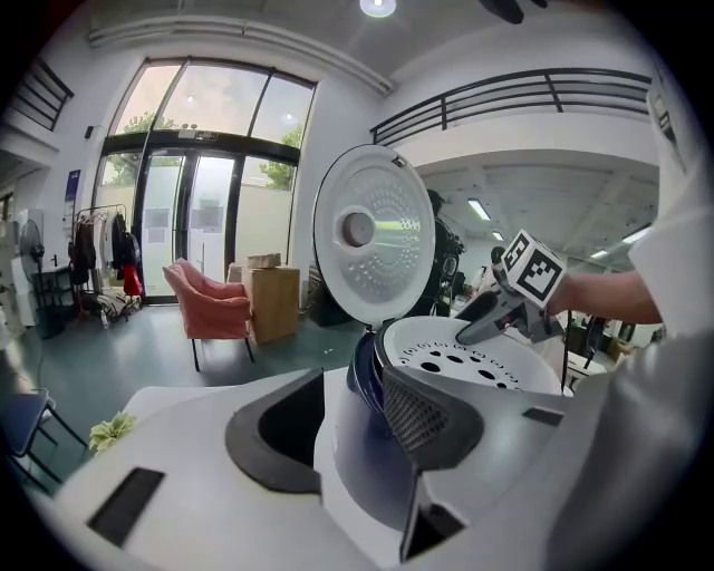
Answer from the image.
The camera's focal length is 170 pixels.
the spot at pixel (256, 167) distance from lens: 2.18 m
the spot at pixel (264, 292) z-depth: 1.53 m
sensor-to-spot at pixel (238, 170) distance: 2.02 m
